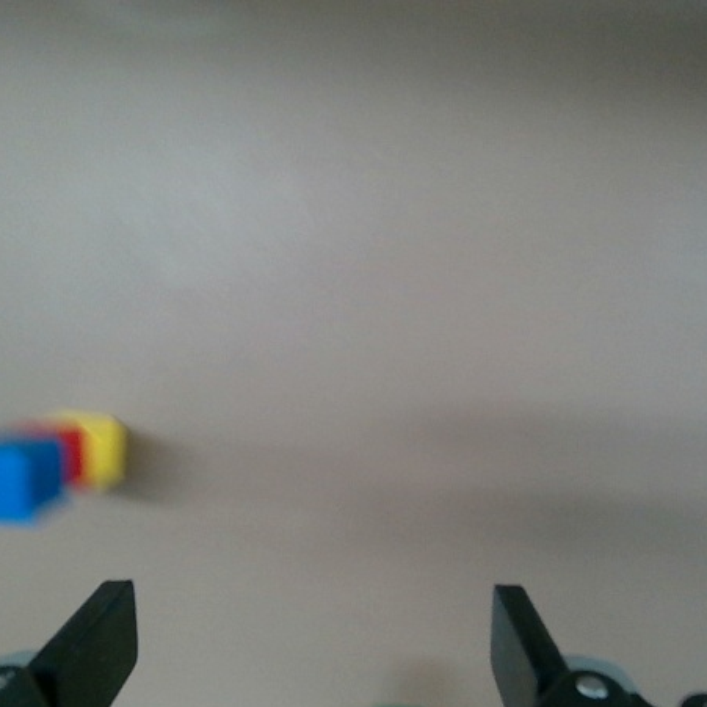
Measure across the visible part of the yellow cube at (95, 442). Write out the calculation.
True size ≈ 7.2 cm
Edge pixels: (80, 411), (115, 483)
Size in pixels = √((115 - 80)² + (483 - 411)²) = 80 px
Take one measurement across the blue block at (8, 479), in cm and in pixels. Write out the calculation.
True size ≈ 5.9 cm
Edge pixels: (8, 438), (8, 522)
Size in pixels = 522 - 438 = 84 px
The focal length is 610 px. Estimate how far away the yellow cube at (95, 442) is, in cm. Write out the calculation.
Distance from the camera = focal length × true size / size in pixels = 610 × 7.2 / 80 = 54.9 cm
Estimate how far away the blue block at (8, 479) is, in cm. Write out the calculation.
Distance from the camera = focal length × true size / size in pixels = 610 × 5.9 / 84 = 42.8 cm
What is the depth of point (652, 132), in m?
0.485
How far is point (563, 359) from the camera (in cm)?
51.3
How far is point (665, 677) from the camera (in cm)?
54.6
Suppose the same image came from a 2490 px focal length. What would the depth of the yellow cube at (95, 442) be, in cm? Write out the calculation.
Distance from the camera = focal length × true size / size in pixels = 2490 × 7.2 / 80 = 224.1 cm
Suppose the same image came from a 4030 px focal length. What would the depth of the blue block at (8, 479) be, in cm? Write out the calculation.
Distance from the camera = focal length × true size / size in pixels = 4030 × 5.9 / 84 = 283.1 cm
